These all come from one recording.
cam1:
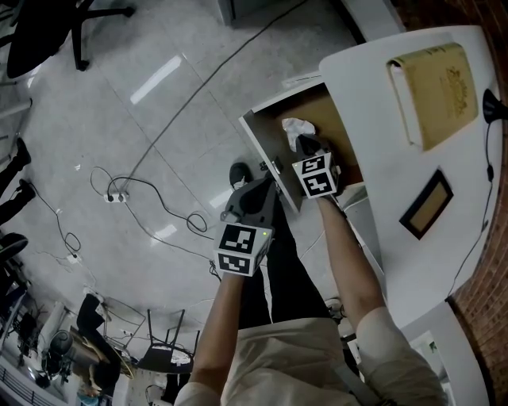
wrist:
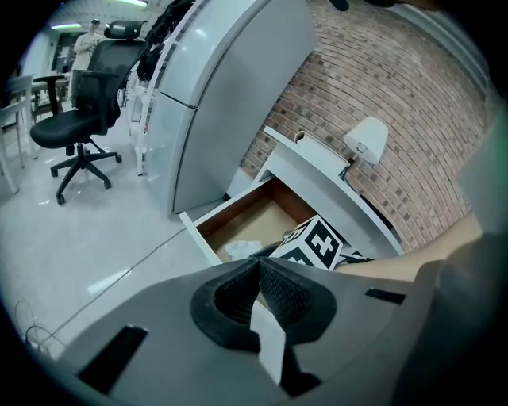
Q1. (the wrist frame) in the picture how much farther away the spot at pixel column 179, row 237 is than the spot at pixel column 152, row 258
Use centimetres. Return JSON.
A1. {"result_cm": 14.9}

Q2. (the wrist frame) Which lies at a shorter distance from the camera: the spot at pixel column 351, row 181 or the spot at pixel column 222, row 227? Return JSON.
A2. {"result": "spot at pixel column 222, row 227"}

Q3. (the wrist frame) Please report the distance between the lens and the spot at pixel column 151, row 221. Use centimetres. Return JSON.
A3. {"result_cm": 63.4}

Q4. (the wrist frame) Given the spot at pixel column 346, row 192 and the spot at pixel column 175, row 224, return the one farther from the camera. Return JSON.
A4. {"result": "spot at pixel column 175, row 224"}

